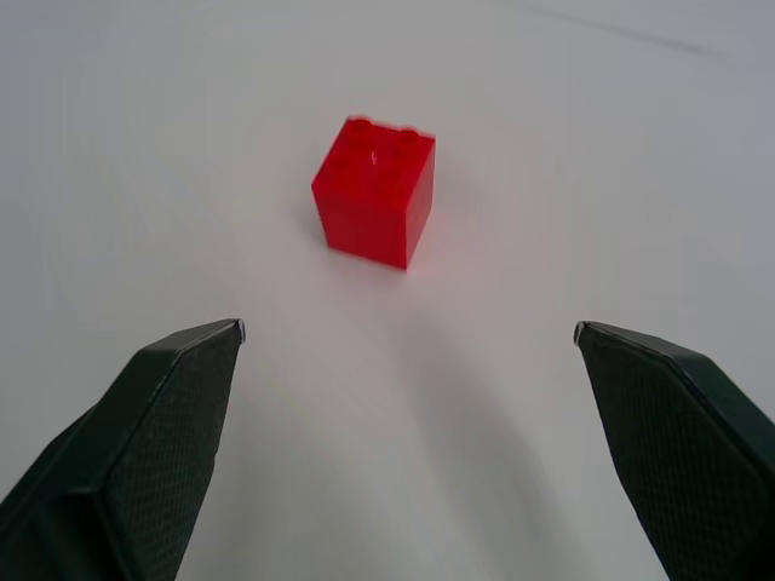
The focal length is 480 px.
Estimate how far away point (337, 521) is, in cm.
12.5
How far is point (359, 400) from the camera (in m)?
0.144
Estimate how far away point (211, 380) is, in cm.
8.4
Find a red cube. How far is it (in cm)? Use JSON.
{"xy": [372, 187], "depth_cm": 14.5}
